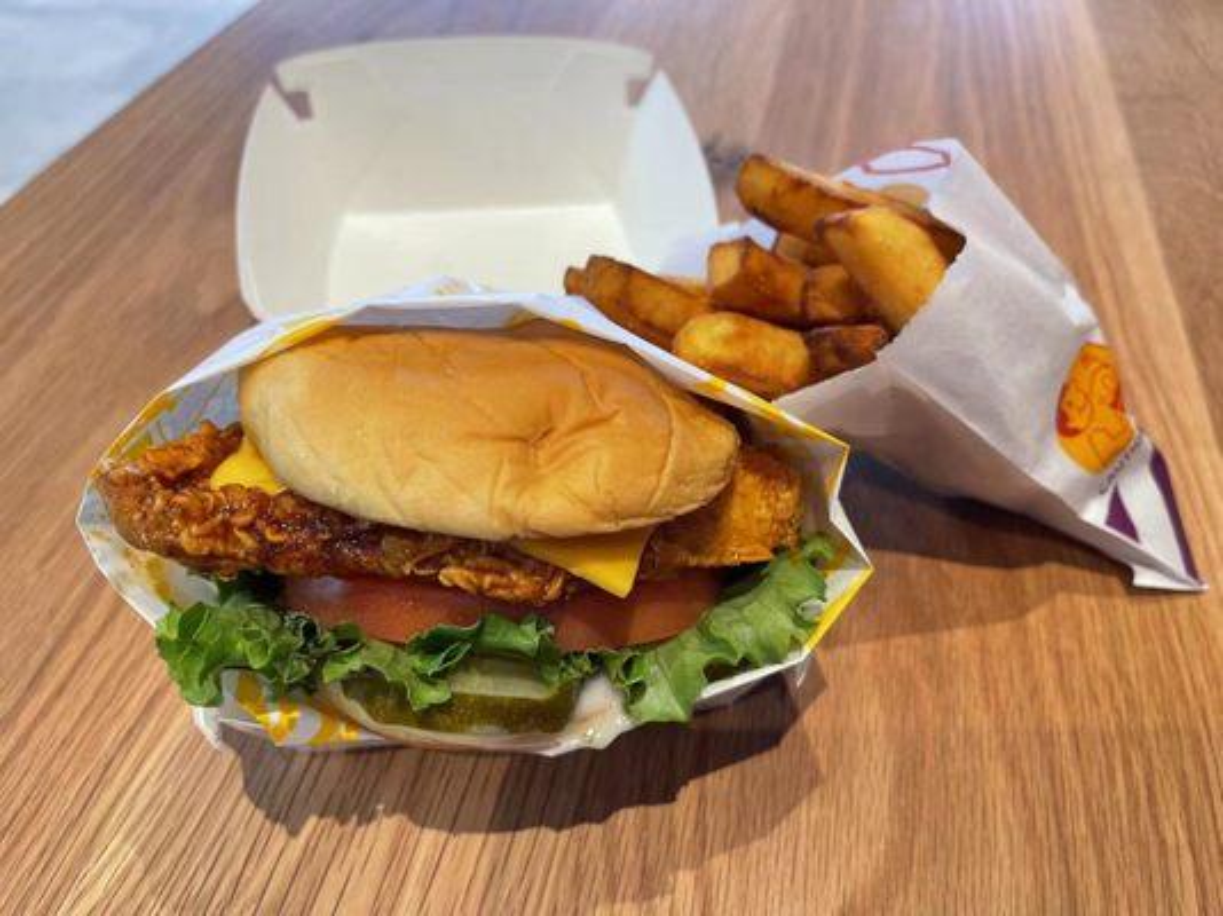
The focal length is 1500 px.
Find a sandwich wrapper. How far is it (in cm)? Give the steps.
Location: (491, 314)
Endpoints: (79, 514), (834, 500)
Size in pixels = sqrt((834 - 79)**2 + (514 - 500)**2) = 755 px
True size ~ 15.9 cm
Depth = focal length * true size / size in pixels = 1500 * 15.9 / 755 = 31.6 cm
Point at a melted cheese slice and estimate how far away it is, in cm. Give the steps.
Location: (566, 555)
Endpoints: (218, 468), (640, 564)
Size in pixels = sqrt((640 - 218)**2 + (564 - 468)**2) = 433 px
True size ~ 8.5 cm
Depth = focal length * true size / size in pixels = 1500 * 8.5 / 433 = 29.4 cm
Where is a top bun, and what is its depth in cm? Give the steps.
Location: (486, 431)
Endpoints: (243, 408), (734, 454)
Size in pixels = sqrt((734 - 243)**2 + (454 - 408)**2) = 493 px
True size ~ 9.6 cm
Depth = focal length * true size / size in pixels = 1500 * 9.6 / 493 = 29.2 cm
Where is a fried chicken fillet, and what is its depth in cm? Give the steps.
Location: (399, 553)
Endpoints: (111, 511), (798, 539)
Size in pixels = sqrt((798 - 111)**2 + (539 - 511)**2) = 688 px
True size ~ 13.6 cm
Depth = focal length * true size / size in pixels = 1500 * 13.6 / 688 = 29.7 cm
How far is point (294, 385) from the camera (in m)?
0.298
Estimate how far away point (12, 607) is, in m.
0.371
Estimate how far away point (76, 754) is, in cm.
33.9
